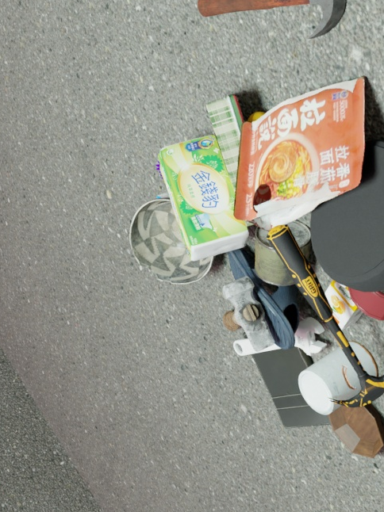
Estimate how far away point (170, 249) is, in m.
1.37
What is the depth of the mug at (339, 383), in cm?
118.6
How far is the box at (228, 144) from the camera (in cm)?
116.5
